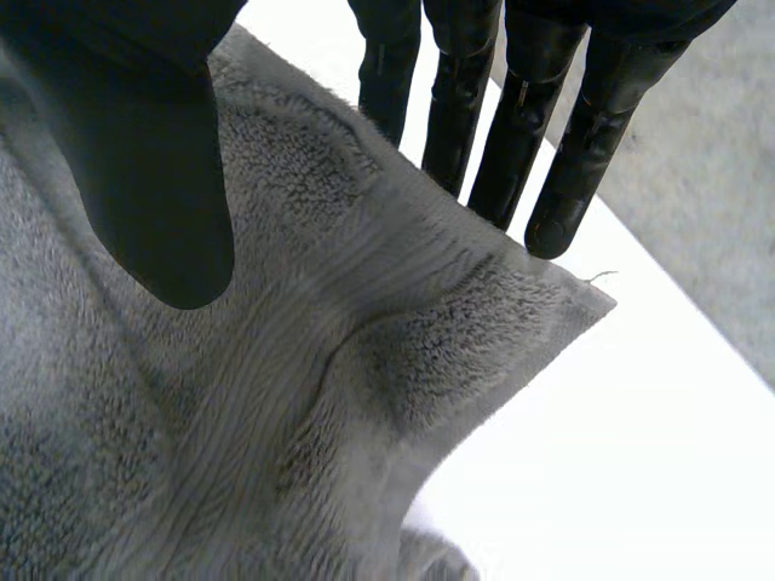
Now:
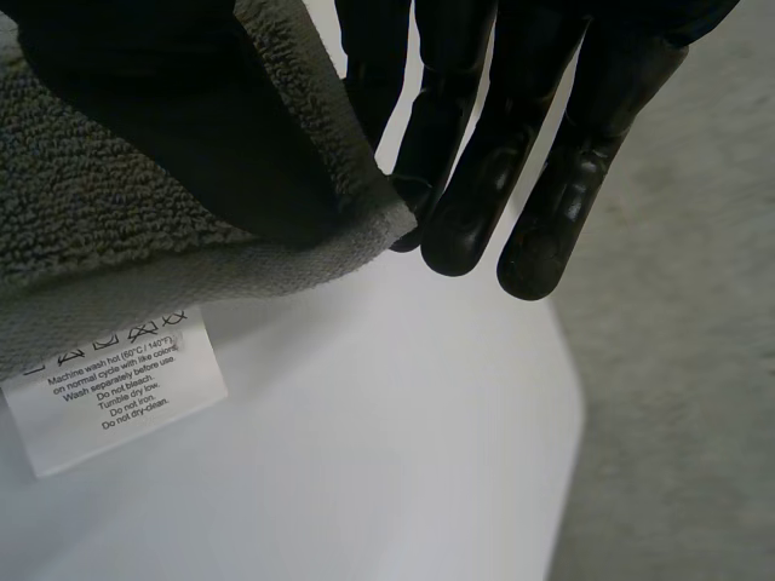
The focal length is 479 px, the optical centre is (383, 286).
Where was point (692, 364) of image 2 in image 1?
out of view
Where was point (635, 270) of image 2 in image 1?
out of view
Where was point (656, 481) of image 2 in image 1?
out of view
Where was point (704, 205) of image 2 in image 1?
out of view
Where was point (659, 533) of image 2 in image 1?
out of view
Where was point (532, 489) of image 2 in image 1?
out of view
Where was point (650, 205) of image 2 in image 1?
out of view
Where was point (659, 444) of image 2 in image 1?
out of view
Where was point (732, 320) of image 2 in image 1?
out of view
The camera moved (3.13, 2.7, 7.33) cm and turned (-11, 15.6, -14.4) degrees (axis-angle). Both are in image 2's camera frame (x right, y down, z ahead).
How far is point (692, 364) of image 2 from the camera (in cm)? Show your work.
In image 1: out of view, so can't triangulate
Depth ≈ 56.1 cm
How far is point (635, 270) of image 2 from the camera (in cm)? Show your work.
In image 1: out of view, so can't triangulate
Depth ≈ 55.8 cm
